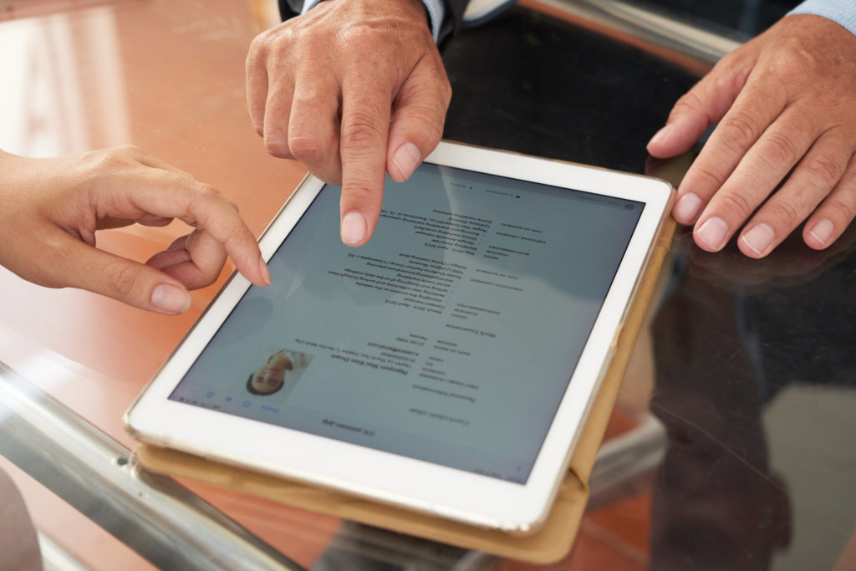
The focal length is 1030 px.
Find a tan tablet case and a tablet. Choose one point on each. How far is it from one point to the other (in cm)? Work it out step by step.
Tan tablet case: at (436, 526), depth ≈ 42.8 cm
Tablet: at (420, 339), depth ≈ 48.3 cm
Gap across the image ≈ 7.6 cm
Depth gap = 48.3 - 42.8 = 5.5 cm
Total distance = √(gap across the image² + depth gap²) = √(7.6² + 5.5²) = 9.4 cm
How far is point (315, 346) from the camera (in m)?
0.483
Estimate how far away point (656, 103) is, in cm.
67.8
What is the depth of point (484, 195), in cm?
55.9
